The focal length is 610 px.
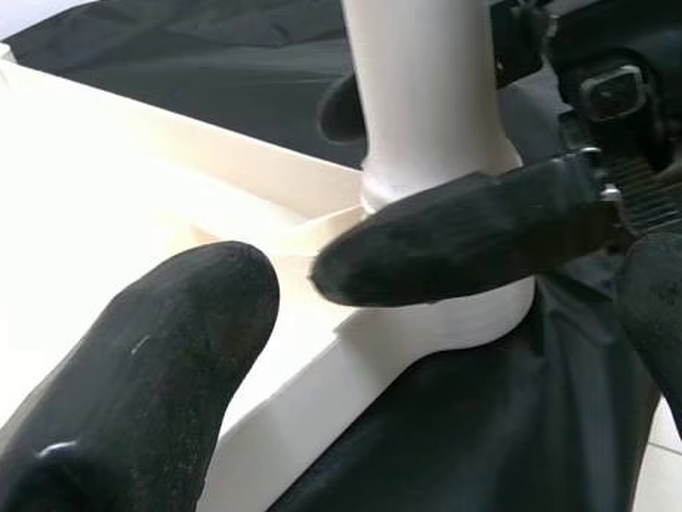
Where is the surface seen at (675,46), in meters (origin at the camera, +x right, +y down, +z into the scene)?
(0.071, -0.045, 0.119)

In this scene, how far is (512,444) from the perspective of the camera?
0.562 feet

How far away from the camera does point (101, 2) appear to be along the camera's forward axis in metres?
0.575

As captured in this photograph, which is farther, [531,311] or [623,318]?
[531,311]

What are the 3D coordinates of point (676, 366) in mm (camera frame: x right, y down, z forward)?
(46, 15, 78)

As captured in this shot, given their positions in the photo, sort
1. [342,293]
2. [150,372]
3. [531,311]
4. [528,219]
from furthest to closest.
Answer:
1. [531,311]
2. [342,293]
3. [528,219]
4. [150,372]

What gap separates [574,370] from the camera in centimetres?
19.2

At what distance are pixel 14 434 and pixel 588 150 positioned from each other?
4.57 inches

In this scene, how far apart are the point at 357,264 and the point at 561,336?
0.295 feet

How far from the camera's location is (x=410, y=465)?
166mm

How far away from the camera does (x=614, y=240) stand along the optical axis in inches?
4.98

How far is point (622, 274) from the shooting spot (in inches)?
3.67

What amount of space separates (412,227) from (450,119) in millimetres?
38

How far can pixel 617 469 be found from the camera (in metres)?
0.175

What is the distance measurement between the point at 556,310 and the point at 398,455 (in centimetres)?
8.0

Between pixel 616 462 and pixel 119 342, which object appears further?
pixel 616 462

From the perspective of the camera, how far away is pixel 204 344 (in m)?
0.077

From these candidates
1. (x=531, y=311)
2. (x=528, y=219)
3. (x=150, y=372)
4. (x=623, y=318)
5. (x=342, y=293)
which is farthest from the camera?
(x=531, y=311)

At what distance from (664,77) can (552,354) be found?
0.334 ft

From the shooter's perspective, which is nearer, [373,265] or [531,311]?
[373,265]

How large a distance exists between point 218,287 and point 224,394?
0.047 ft

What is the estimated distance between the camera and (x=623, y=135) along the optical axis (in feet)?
0.418

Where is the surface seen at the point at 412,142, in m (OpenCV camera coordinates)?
(0.020, -0.032, 0.164)
